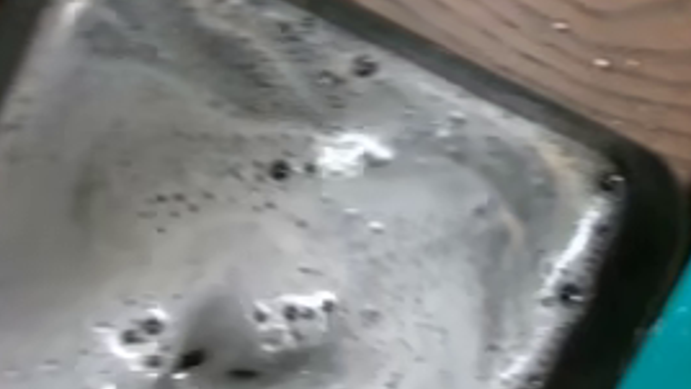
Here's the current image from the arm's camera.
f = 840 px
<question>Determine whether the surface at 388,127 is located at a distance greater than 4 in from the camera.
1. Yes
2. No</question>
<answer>1.</answer>
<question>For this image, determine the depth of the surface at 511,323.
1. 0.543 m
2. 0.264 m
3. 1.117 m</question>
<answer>2.</answer>
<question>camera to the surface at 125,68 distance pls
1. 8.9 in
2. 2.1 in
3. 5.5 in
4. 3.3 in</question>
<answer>1.</answer>
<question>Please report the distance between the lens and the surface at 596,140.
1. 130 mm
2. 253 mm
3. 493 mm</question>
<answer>2.</answer>
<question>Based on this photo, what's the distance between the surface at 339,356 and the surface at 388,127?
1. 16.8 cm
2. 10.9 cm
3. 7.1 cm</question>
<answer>3.</answer>
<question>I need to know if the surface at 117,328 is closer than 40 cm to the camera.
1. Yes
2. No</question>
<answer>1.</answer>
